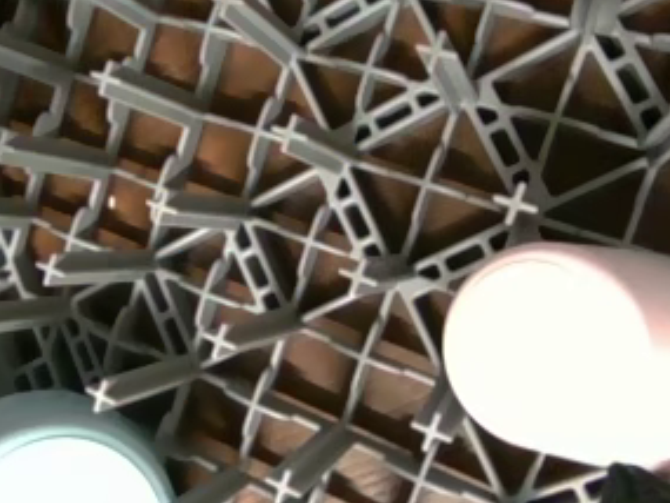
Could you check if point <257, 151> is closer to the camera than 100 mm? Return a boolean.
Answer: False
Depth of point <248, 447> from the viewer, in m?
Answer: 0.343 m
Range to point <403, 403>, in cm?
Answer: 33.5 cm
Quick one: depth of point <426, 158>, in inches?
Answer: 13.0 in
